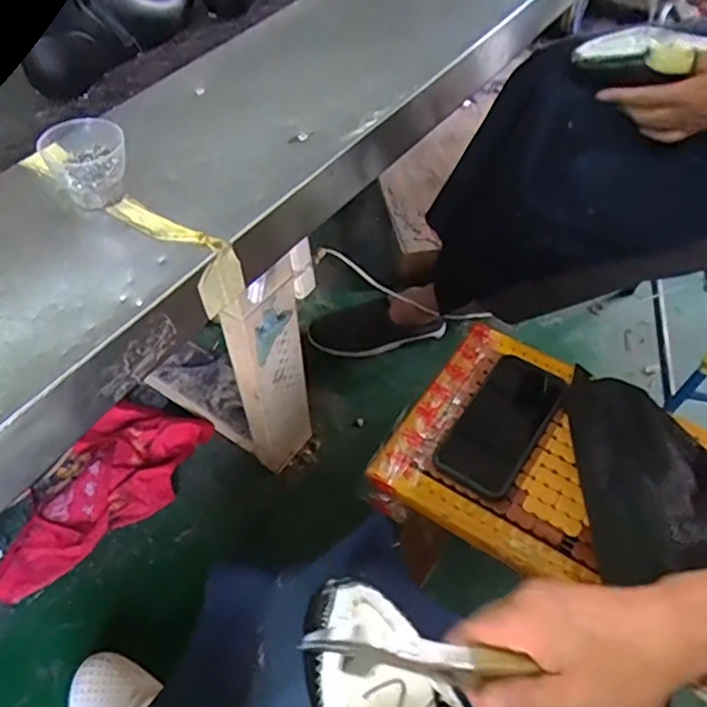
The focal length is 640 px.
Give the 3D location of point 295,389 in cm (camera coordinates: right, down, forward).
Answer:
(-9.2, 5.7, 102.3)

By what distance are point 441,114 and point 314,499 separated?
73.9cm

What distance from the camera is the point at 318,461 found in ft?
3.918

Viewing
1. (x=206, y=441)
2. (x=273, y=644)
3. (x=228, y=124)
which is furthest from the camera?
(x=206, y=441)

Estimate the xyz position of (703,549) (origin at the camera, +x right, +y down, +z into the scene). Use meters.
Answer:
(0.286, 0.160, 0.523)

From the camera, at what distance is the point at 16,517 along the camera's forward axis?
1.114m

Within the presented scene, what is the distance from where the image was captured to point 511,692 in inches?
13.99

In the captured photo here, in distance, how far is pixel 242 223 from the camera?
50.9 centimetres

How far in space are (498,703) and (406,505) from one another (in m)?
0.295

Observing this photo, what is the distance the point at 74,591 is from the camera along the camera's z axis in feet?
3.435

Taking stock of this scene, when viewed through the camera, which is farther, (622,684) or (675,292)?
(675,292)

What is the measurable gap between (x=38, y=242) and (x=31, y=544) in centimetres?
75.1

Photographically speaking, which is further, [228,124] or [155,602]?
[155,602]

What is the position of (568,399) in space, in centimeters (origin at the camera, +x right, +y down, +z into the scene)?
(23.4, 5.0, 69.7)

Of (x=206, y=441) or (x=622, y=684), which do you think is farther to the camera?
(x=206, y=441)

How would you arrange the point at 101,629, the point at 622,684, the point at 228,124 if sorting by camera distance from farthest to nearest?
the point at 101,629
the point at 228,124
the point at 622,684

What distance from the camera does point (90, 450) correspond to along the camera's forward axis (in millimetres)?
1178

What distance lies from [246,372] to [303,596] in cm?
40.3

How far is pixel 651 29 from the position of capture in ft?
2.627

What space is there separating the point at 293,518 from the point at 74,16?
0.842 metres

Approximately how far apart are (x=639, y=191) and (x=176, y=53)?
60.2 centimetres

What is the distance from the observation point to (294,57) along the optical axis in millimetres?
713

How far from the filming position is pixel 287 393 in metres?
1.001
